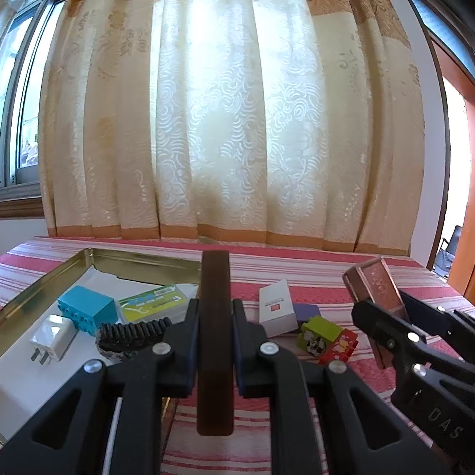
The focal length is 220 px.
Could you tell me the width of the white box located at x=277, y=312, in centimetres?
About 3.9 cm
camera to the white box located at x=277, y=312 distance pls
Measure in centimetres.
About 23.5 cm
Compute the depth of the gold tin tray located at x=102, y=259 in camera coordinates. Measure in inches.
About 12.5 in
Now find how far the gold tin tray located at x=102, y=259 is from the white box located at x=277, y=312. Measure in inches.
About 10.3 in
